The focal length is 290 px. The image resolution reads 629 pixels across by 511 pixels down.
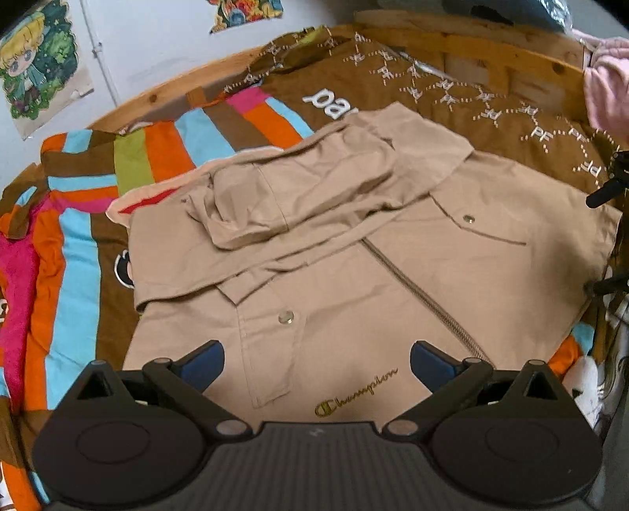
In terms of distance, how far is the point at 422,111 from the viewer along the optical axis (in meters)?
0.489

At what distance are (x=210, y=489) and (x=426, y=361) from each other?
0.339 ft

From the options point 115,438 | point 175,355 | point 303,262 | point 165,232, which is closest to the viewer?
point 115,438

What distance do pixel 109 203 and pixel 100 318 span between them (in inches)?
10.09

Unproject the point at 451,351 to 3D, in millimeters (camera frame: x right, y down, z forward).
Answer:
(117, 70, 232)

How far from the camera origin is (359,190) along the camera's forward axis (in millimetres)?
356

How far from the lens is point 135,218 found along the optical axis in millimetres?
393

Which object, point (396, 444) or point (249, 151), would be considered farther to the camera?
point (249, 151)

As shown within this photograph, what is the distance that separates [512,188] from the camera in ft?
1.057

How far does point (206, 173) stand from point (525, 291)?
515mm

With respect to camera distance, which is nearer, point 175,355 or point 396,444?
point 396,444

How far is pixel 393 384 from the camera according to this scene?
0.227m

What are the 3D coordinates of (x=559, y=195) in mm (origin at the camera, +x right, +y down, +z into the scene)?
(329, -104, 289)

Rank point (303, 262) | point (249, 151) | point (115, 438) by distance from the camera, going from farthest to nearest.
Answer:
point (249, 151) > point (303, 262) > point (115, 438)

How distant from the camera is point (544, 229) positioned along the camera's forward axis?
0.285 metres

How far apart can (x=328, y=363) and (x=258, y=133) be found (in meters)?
0.502

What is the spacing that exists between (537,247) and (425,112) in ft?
1.162

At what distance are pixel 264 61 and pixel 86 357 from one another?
768 millimetres

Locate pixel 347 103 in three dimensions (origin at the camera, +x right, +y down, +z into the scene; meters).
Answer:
(0.062, -0.364, 0.556)

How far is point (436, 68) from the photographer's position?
1.813ft

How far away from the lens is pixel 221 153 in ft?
1.770

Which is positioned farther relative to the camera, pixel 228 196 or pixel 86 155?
pixel 86 155

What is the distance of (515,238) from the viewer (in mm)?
292
